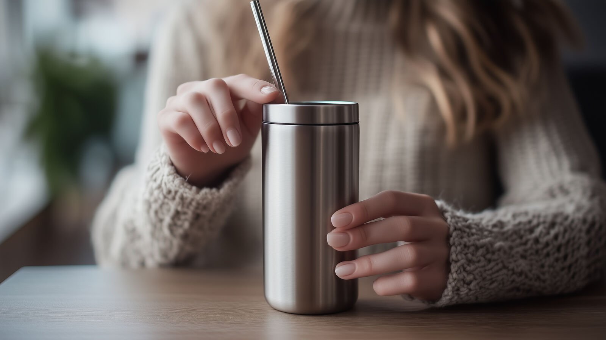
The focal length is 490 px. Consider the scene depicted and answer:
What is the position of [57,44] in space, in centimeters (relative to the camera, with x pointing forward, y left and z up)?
(196, 99, 50)

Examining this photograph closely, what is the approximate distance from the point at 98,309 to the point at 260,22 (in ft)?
0.96

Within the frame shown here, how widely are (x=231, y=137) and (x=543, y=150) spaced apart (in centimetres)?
60

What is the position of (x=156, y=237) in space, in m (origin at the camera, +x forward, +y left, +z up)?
(0.61, 0.18, -0.08)

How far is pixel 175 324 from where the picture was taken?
40 cm

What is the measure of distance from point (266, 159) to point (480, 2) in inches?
27.1

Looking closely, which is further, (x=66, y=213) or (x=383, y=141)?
(x=66, y=213)

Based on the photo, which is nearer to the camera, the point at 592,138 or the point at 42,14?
the point at 592,138

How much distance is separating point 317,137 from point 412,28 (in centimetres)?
58

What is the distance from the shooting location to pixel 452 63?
0.83m

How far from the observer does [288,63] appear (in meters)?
0.85

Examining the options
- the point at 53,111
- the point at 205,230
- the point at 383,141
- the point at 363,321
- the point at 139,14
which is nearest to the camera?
the point at 363,321

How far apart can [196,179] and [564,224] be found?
1.38ft

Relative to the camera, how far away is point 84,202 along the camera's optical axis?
2.15m

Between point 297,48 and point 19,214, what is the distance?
5.01ft

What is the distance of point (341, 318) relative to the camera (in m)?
0.41

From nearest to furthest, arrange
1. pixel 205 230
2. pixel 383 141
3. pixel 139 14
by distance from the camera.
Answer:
pixel 205 230, pixel 383 141, pixel 139 14

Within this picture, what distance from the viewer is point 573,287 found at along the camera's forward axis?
1.70 feet

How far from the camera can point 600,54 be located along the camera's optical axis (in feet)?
3.28

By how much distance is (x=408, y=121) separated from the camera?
2.78ft

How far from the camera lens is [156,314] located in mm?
429

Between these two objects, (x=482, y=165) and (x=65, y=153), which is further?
(x=65, y=153)

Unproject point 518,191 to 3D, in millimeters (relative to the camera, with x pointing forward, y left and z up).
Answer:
(811, -359, -36)
